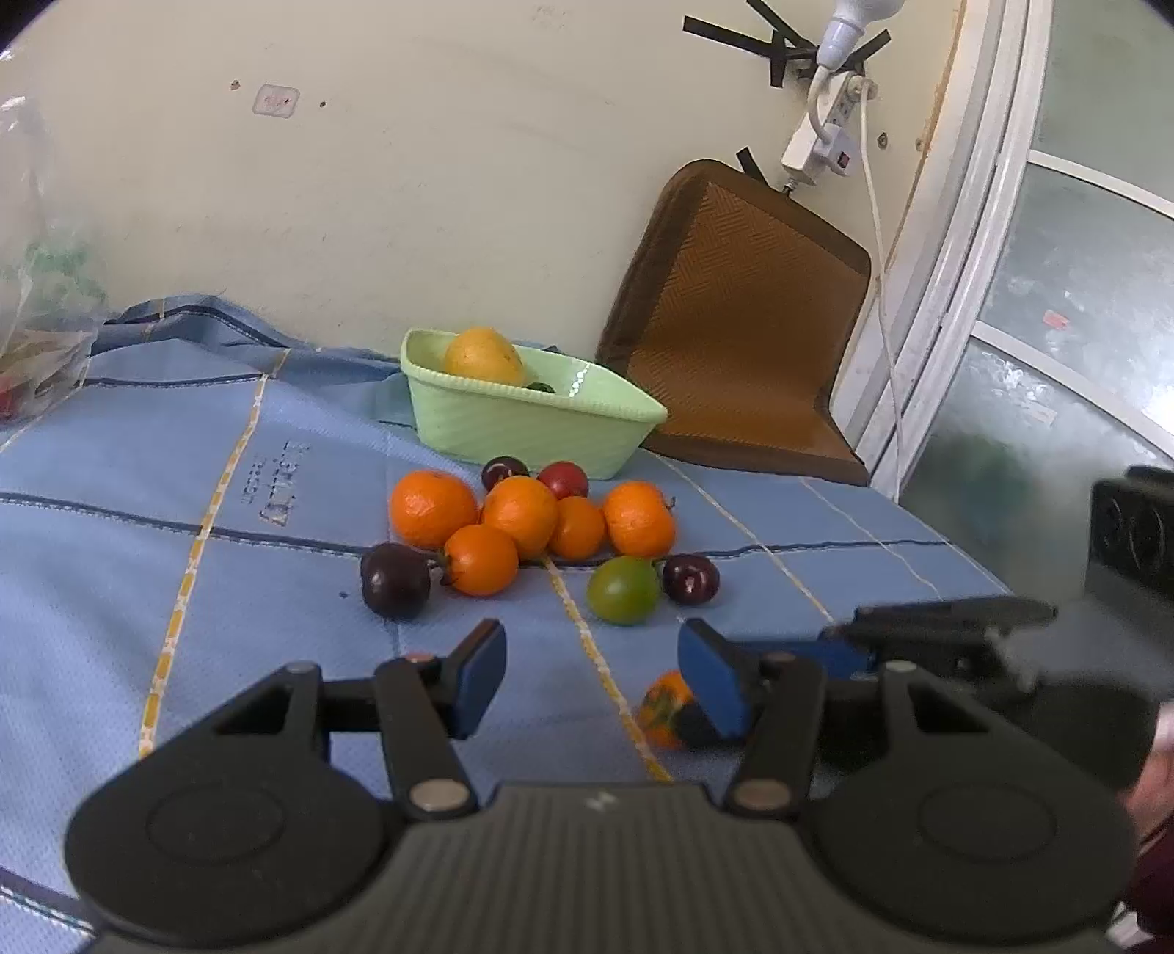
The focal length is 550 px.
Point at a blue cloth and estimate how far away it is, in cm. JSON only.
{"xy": [136, 481], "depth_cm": 19.2}
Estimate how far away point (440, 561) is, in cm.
21.0
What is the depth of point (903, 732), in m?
0.067
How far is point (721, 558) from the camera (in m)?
0.316
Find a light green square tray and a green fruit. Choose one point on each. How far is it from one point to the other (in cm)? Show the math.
Light green square tray: pixel (596, 415), depth ≈ 32.4 cm
Green fruit: pixel (625, 588), depth ≈ 22.3 cm
Difference in the image plane ≈ 8.8 cm
Depth difference = 32.4 − 22.3 = 10.1 cm
Total distance = √(difference in the image plane² + depth difference²) = √(8.8² + 10.1²) = 13.4 cm
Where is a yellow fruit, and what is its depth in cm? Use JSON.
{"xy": [478, 352], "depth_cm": 38.8}
